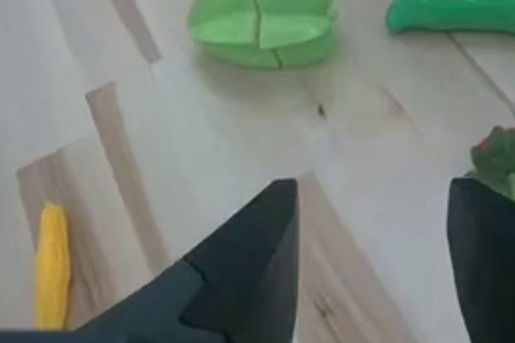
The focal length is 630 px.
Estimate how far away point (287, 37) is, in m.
0.291
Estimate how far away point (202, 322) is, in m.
0.060
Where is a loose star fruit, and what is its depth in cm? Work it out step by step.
Pixel: (262, 16)
Opposite edges: (188, 17), (333, 17)
Size in pixels = 333 - 188 = 145 px
True size ≈ 7.2 cm
Distance = focal length × true size / size in pixels = 630 × 7.2 / 145 = 31.3 cm
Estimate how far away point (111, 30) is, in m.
0.351
